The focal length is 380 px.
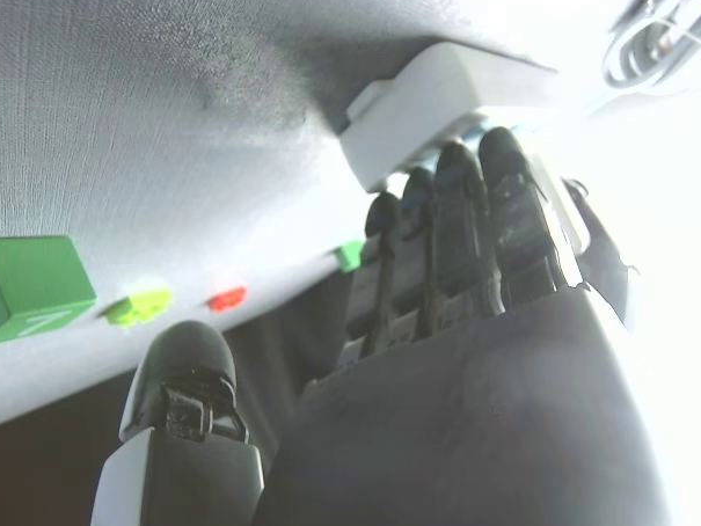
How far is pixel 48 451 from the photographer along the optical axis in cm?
55.3

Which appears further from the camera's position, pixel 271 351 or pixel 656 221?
pixel 271 351

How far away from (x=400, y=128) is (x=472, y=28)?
1.91 inches

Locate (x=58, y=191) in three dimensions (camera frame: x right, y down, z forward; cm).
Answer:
(-9.5, -2.3, 13.3)

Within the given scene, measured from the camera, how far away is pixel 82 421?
589 millimetres

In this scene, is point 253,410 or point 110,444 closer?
point 110,444

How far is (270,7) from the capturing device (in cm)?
10.3

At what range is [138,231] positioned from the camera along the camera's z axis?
0.188m

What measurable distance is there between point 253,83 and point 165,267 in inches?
6.48

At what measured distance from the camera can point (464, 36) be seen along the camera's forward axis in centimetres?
15.9

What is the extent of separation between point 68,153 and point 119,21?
49 mm

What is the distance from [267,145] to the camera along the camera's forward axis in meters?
0.169

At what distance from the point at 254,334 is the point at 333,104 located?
0.739 m

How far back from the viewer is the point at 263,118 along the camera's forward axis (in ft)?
0.488

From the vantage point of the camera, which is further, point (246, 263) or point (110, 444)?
point (110, 444)

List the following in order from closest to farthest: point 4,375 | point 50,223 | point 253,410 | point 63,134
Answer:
point 63,134 < point 50,223 < point 4,375 < point 253,410

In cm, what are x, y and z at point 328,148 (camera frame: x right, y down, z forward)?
(-1.1, -5.9, 20.2)

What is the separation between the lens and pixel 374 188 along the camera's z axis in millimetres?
181

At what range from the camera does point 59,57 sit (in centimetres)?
8.9

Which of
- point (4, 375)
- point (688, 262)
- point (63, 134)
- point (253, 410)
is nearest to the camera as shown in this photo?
point (63, 134)

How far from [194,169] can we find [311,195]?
10.6 cm

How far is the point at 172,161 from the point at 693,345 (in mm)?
703

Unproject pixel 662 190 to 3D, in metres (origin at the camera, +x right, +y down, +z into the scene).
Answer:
(0.420, -0.099, 0.482)
